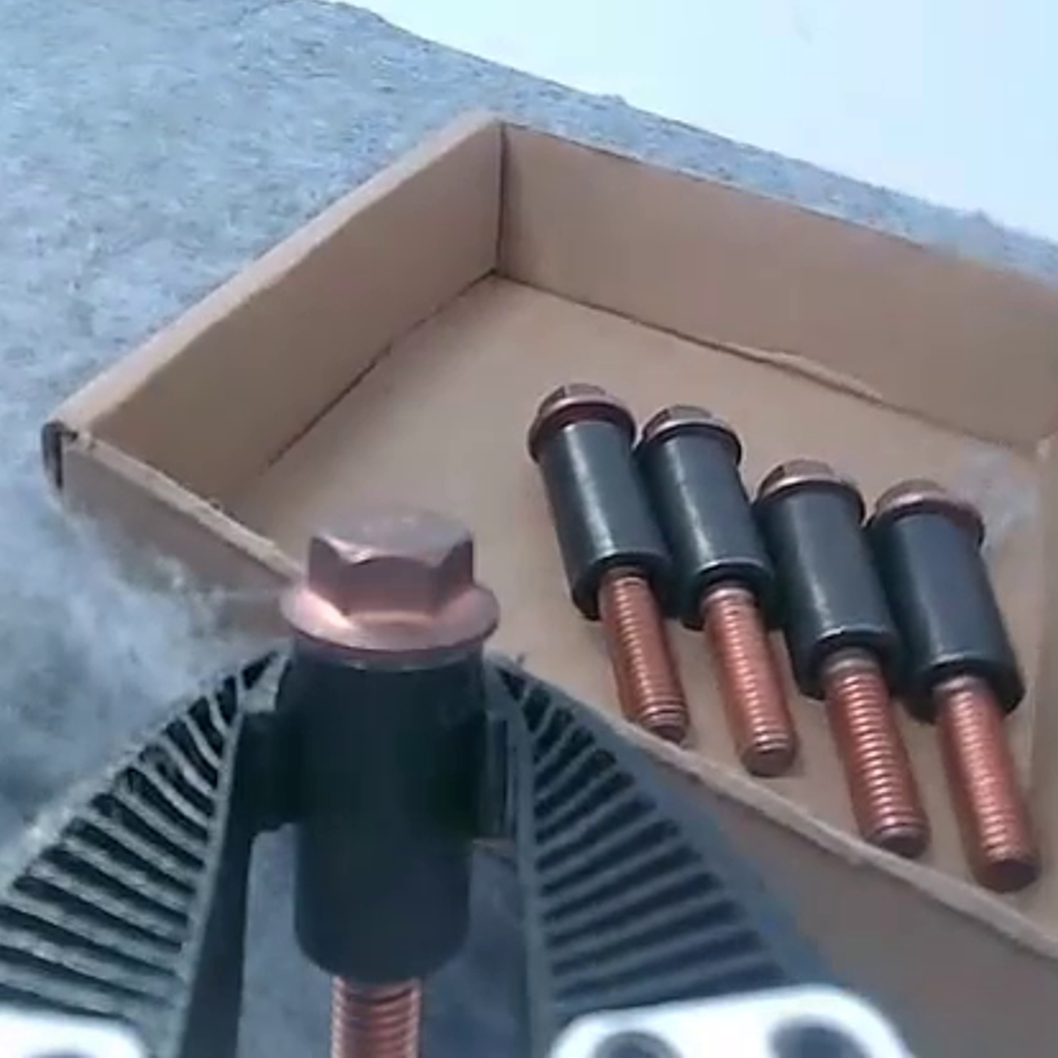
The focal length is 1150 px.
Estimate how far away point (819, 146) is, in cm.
39.0
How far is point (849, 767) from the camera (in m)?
0.18
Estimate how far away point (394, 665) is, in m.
0.10
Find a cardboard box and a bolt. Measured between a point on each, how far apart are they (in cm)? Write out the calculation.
Cardboard box: at (371, 366), depth ~ 25.5 cm
Bolt: at (617, 558), depth ~ 19.7 cm
Difference across the image ~ 5.9 cm
Depth difference = 25.5 - 19.7 = 5.8 cm
Distance = sqrt(difference across the image**2 + depth difference**2) = sqrt(5.9**2 + 5.8**2) = 8.3 cm
